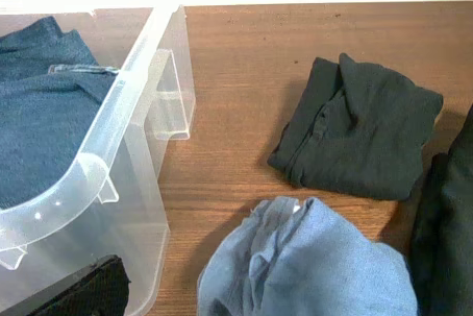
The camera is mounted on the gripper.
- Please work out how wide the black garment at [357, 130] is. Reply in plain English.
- Just about 11.7 centimeters.
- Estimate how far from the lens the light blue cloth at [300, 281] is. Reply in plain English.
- The light blue cloth at [300, 281] sits about 17.3 centimeters away.
